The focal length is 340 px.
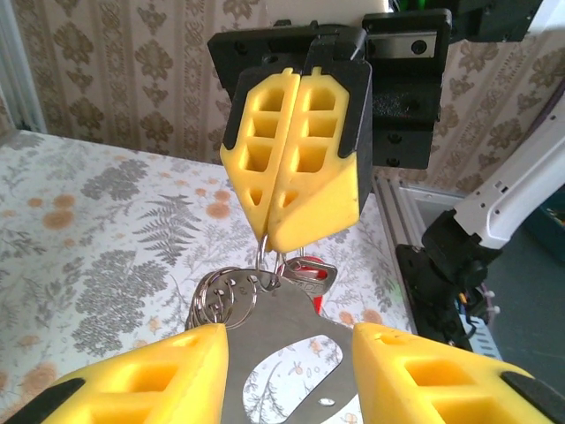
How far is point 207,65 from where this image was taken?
0.63 metres

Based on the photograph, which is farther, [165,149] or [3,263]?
[165,149]

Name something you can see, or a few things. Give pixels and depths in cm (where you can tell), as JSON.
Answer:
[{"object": "keys", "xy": [310, 276], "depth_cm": 13.5}, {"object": "flat keyring", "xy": [283, 332]}, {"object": "thin wire ring", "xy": [261, 253]}]

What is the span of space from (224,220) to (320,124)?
47.4 centimetres

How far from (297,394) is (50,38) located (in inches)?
27.90

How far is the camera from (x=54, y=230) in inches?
19.36

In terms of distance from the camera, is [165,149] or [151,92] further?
[165,149]

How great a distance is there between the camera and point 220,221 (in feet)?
1.88

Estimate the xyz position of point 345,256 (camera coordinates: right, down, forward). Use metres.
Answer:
(0.100, 0.073, 0.571)

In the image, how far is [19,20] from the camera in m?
0.59

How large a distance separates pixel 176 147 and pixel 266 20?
0.32m

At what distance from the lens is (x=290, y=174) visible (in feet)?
0.38

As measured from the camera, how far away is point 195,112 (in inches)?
27.11

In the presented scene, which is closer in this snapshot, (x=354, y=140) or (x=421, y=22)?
(x=354, y=140)

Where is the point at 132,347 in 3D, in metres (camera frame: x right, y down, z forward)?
(-0.175, 0.155, 0.392)

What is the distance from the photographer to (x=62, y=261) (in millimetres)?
458

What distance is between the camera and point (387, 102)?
0.15m

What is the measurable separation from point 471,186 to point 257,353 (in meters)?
0.80
